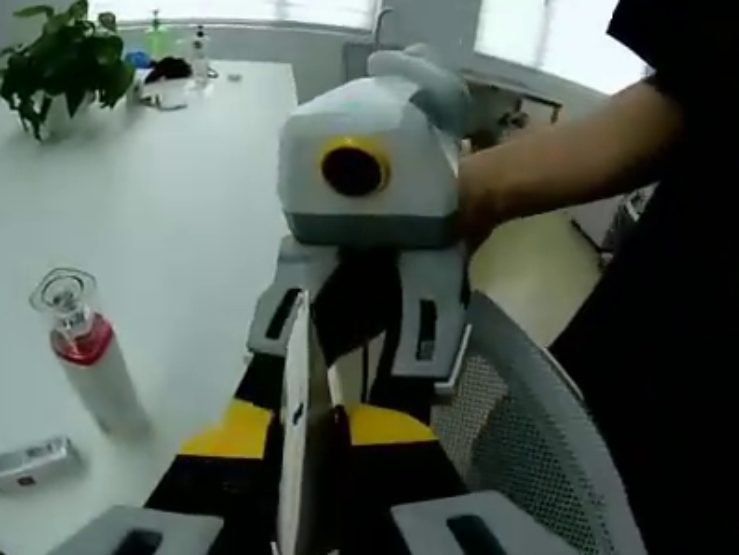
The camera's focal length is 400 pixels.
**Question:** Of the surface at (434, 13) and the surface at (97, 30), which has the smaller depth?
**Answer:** surface at (97, 30)

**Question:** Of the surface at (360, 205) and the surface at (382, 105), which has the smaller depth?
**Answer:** surface at (382, 105)

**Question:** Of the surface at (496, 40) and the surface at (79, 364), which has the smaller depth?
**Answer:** surface at (79, 364)

